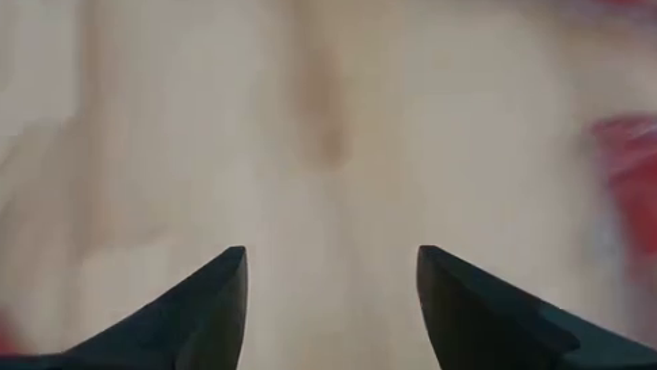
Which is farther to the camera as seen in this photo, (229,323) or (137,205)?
(137,205)

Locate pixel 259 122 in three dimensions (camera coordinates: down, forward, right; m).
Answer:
(-0.032, 0.223, -0.036)

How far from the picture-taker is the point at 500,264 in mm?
191

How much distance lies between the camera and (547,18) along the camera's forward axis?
23.5 cm

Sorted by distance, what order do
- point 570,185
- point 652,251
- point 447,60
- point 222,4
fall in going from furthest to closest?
point 222,4 → point 447,60 → point 570,185 → point 652,251

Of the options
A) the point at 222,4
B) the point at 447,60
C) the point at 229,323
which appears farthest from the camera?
the point at 222,4

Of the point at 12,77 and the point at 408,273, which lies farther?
the point at 12,77

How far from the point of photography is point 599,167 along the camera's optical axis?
20.3 centimetres

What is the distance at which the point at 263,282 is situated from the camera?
193 millimetres

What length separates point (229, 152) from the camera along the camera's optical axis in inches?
8.56

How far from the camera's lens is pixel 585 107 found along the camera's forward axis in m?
0.21

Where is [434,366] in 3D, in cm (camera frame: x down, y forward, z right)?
(7.3, 17.7, 4.2)

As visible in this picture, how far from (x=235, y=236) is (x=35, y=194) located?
11.1 centimetres

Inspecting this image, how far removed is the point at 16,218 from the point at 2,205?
0.01m

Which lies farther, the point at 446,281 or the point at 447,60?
the point at 447,60

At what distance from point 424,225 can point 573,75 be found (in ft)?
0.35

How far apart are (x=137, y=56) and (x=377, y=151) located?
148 millimetres

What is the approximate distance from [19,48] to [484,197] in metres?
0.28

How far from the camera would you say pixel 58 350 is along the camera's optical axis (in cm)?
18.6

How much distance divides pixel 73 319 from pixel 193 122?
110 mm

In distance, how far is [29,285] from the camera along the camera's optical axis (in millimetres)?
198

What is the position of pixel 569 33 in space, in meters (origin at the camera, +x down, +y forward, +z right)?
(-0.077, 0.231, 0.122)

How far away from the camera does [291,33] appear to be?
0.794 ft
